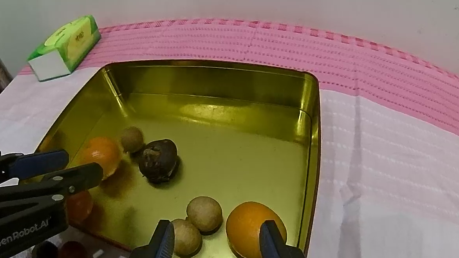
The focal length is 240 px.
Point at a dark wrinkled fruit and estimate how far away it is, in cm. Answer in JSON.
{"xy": [158, 161], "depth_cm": 19.3}
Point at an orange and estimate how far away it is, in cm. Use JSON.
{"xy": [244, 221], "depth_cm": 14.4}
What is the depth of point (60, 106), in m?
0.300
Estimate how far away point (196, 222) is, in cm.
16.1
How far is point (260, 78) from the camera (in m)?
0.212
